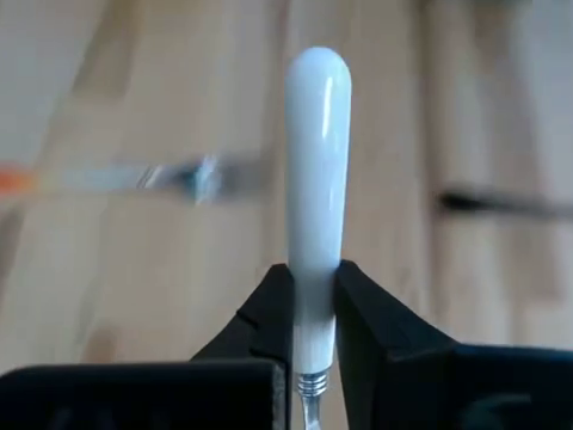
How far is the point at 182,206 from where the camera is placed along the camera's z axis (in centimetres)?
20.9

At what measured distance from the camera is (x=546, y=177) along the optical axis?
256mm

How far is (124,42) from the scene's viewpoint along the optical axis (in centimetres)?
23.2

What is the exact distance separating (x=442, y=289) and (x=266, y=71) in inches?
6.60

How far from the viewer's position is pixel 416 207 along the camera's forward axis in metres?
0.23

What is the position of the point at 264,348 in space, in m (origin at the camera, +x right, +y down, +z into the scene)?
(-0.004, 0.021, 0.061)

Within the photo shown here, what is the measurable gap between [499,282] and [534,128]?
0.11m

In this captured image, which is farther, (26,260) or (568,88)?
(568,88)

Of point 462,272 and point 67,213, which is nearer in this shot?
point 67,213

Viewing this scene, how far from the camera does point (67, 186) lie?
20.1 centimetres

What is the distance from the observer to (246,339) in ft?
0.21

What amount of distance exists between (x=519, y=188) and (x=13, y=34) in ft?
1.06

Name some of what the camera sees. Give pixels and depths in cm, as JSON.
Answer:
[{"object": "white handle", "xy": [315, 244], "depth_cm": 9.3}]

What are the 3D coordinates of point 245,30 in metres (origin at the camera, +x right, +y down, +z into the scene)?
(-0.027, -0.120, 0.249)

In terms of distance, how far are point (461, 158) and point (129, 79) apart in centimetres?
21.0

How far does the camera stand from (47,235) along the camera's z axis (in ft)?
0.63

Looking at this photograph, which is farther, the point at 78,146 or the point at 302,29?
the point at 302,29

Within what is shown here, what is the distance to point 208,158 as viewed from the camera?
0.22m
